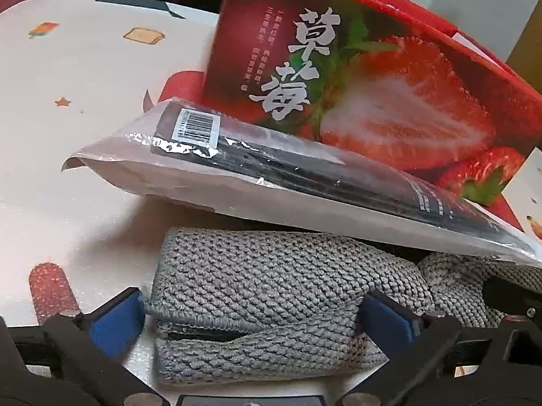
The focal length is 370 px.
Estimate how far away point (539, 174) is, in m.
0.482
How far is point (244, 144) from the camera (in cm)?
15.4
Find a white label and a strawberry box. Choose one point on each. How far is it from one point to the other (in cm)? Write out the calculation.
White label: pixel (197, 127), depth ~ 14.9 cm
Strawberry box: pixel (318, 53), depth ~ 23.0 cm
Offset across the image ~ 9.6 cm
Depth offset = 23.0 - 14.9 = 8.1 cm
Distance = sqrt(offset across the image**2 + depth offset**2) = sqrt(9.6**2 + 8.1**2) = 12.6 cm
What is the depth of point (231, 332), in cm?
13.7
